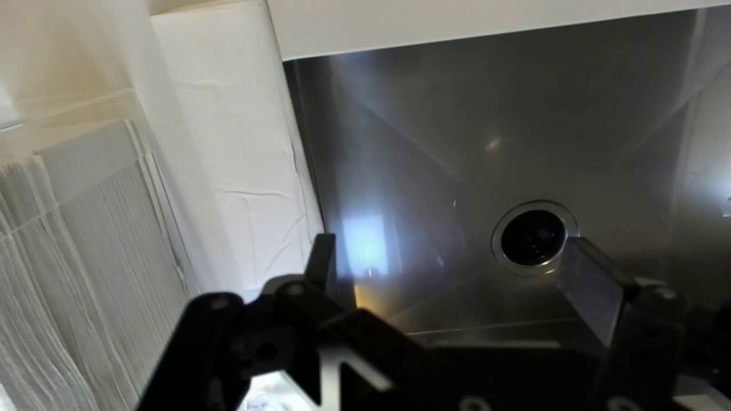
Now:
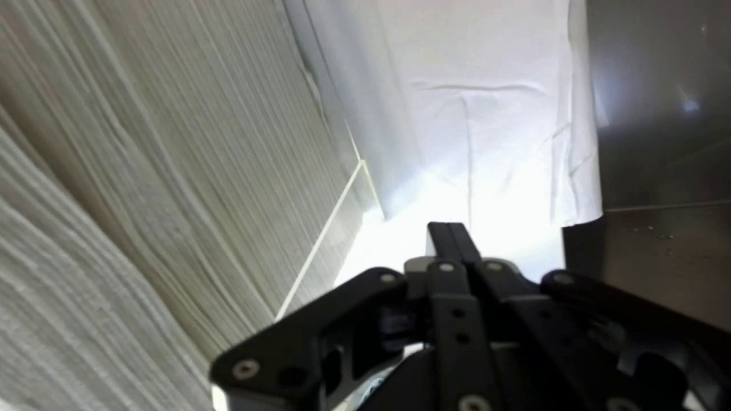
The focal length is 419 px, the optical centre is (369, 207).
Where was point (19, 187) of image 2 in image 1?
[56, 355]
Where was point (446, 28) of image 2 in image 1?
[253, 256]
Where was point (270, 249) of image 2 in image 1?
[147, 373]
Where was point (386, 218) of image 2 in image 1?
hidden
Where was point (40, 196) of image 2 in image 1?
[61, 357]
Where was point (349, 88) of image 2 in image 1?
[202, 275]
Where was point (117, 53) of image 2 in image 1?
[92, 286]
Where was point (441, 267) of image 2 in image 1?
on the gripper
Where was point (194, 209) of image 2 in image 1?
[113, 355]
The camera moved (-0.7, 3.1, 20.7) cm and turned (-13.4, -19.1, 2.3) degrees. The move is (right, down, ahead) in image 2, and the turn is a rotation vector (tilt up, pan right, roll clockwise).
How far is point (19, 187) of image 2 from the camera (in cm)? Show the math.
Match in image 1: (56, 355)
Lens distortion: small
Corrected for the turn = (56, 355) rotated by (13.4, 19.1, -2.3) degrees = (248, 244)
Parallax in x = 248 - 19 = 229 px
Pixels from centre = 248 - 369 = -121 px
Depth = (focal length × move right - pixels from centre × move ahead) / parallax = (419 × (-0.7) - (-121) × 20.7) / 229 = (-293.3 - (-2504.7)) / 229 = 2211.4 / 229 = 9.7 cm
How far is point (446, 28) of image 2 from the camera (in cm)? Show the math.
Match in image 1: (253, 256)
Lens distortion: small
Corrected for the turn = (253, 256) rotated by (13.4, 19.1, -2.3) degrees = (396, 158)
Parallax in y = 158 - 28 = 130 px
Pixels from centre = 158 - 207 = -49 px
Depth = (focal length × move down - pixels from centre × move ahead) / parallax = (419 × 3.1 - (-49) × 20.7) / 130 = (1298.9 - (-1014.3)) / 130 = 2313.2 / 130 = 17.8 cm
